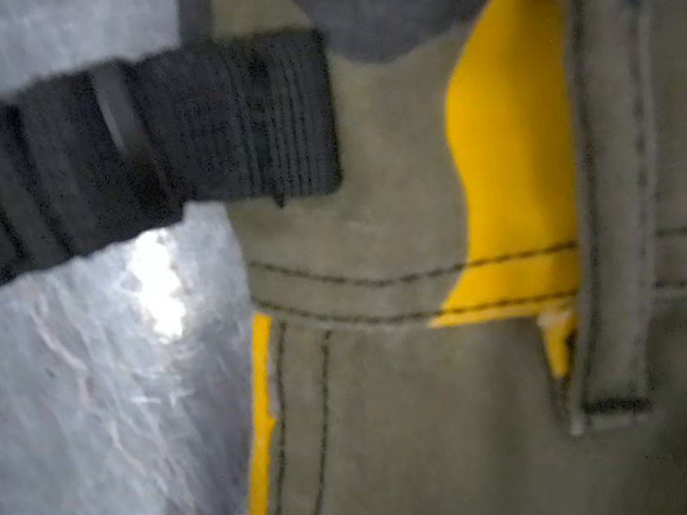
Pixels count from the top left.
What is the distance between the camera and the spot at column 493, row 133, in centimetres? 7.2 centimetres
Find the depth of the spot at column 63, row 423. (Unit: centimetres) 9.1 centimetres
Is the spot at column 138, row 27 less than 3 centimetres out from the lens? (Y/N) N
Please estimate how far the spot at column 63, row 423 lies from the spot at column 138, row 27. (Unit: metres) 0.058 metres
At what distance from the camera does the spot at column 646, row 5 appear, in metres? 0.067 metres
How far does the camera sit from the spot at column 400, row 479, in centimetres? 8.0 centimetres
